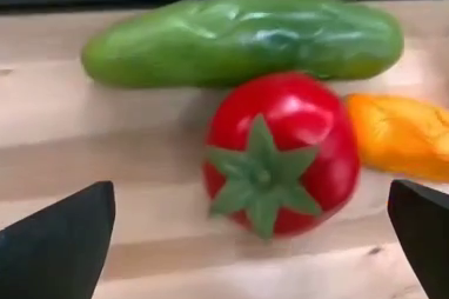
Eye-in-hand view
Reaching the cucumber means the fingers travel 2cm to the left, 3cm up and 8cm forward.
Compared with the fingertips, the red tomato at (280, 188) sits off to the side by 1cm to the right.
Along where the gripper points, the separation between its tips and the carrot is 8cm.
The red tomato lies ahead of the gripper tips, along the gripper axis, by 3cm.
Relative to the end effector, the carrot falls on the right.
